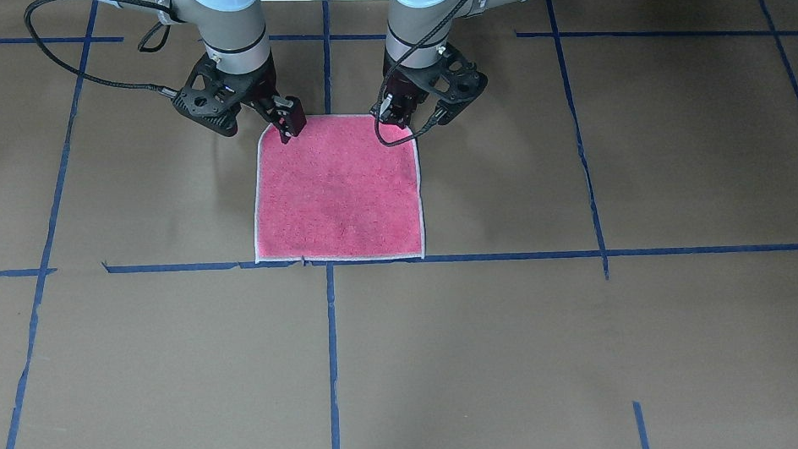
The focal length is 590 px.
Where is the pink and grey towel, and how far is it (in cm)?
(327, 188), 88.4 cm
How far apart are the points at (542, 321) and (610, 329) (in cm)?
9.6
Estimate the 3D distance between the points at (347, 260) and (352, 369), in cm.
15.0
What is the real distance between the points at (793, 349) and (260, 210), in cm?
77.1
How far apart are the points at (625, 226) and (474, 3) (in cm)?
43.9
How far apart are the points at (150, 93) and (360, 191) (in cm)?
37.3
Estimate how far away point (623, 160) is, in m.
0.92
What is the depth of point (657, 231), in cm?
87.5
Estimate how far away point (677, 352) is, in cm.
80.3
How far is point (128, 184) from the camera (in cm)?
87.4
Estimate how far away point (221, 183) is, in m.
0.88
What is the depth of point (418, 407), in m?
0.76
